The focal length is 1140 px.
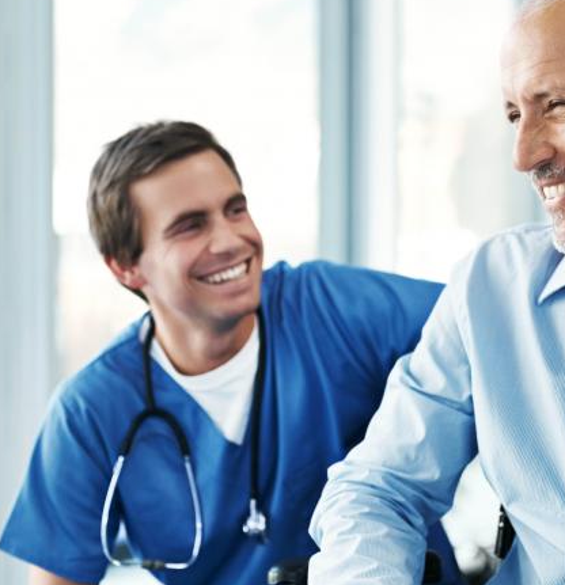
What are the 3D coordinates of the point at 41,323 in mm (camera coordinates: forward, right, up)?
(2028, -423, -56)

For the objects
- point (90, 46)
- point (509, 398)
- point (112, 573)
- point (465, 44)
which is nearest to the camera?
point (509, 398)

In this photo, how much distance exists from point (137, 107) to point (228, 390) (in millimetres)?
1094

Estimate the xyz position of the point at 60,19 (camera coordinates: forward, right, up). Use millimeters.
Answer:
(2197, -417, 513)

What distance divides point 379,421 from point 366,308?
0.31 meters

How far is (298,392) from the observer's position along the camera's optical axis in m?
1.61

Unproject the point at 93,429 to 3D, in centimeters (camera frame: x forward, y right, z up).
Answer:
(159, -26, -19)

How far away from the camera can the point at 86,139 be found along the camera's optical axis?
2361 mm

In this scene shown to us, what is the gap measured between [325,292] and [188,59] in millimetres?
1145

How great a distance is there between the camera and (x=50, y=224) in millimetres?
2035

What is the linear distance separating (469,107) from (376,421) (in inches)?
93.8

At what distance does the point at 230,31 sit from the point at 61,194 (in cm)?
80

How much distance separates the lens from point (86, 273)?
7.70ft

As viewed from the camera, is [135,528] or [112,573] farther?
[112,573]

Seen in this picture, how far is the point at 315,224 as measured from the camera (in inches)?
120

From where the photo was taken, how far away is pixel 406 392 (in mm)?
1379

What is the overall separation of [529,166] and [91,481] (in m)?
0.74

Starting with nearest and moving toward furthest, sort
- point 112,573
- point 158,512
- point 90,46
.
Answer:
point 158,512 → point 90,46 → point 112,573

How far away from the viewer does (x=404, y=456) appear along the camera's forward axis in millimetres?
1343

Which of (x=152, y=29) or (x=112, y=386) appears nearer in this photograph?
(x=112, y=386)

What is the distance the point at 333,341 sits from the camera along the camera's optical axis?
1.65 m

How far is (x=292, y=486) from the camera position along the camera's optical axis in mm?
1578

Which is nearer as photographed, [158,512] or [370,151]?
[158,512]
